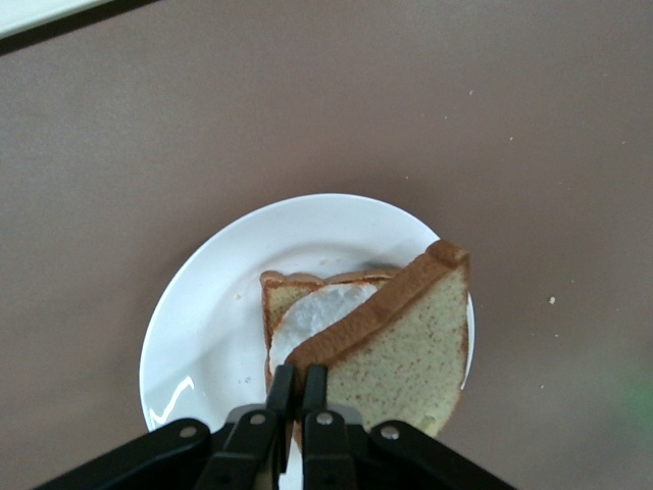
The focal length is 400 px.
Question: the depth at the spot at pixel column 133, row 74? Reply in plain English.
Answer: Looks like 8.8 in.

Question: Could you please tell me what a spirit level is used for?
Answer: Checking whether surfaces are level

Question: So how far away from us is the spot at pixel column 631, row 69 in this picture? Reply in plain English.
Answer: About 12.8 in from the camera.

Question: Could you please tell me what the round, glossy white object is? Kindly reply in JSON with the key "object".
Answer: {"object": "plate"}

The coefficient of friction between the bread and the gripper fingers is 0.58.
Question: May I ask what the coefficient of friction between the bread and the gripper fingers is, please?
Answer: The coefficient of friction is 0.58.

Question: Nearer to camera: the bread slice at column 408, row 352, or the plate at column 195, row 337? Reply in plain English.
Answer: The bread slice is closer.

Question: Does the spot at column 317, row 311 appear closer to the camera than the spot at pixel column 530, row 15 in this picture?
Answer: yes

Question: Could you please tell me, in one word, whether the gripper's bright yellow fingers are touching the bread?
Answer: Black

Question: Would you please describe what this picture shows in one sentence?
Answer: A black gripper is holding a slice of bread over another slice with a white filling, on a plate resting on a brownish surface.

